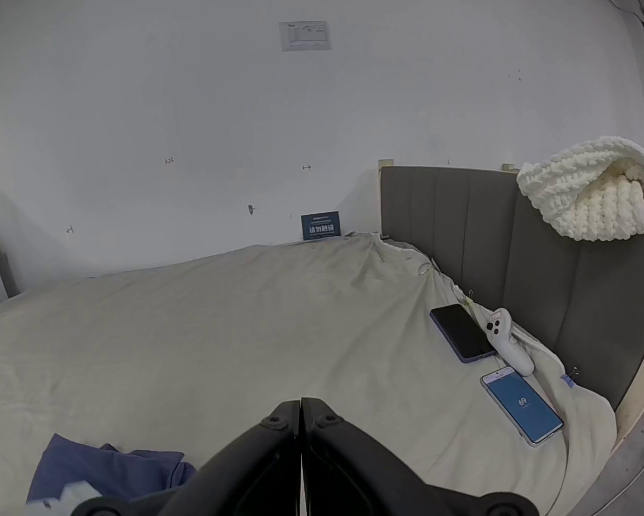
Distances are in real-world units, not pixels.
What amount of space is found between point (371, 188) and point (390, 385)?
1.052 metres

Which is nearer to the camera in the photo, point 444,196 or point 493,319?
point 493,319

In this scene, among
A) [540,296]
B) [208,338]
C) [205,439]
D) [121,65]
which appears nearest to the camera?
[205,439]

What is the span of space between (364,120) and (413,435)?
1251mm

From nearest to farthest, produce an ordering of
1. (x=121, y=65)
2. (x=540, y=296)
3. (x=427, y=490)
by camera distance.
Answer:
(x=427, y=490) → (x=540, y=296) → (x=121, y=65)

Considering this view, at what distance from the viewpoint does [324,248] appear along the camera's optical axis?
1120mm

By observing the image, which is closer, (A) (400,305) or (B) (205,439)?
(B) (205,439)

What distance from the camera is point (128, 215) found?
1.130 m

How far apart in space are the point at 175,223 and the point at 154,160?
0.311 m

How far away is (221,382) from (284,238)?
91.8cm

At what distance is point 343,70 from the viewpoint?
44.32 inches

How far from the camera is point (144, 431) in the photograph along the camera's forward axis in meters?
0.330

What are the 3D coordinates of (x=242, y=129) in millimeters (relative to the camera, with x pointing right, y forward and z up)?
(-340, 1133, 566)

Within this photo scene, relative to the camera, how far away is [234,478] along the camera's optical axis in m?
0.052

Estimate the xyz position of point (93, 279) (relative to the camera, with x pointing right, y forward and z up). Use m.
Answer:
(-1.061, 1.035, -0.083)

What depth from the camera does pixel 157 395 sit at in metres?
0.407

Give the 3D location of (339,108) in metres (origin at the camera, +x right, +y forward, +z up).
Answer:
(0.085, 1.179, 0.679)

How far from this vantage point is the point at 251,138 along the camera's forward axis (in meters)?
1.152

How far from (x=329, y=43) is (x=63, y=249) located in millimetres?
1685

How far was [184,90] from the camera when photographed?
1023 mm

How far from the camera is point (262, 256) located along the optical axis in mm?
1109

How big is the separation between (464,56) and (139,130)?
169.1 centimetres
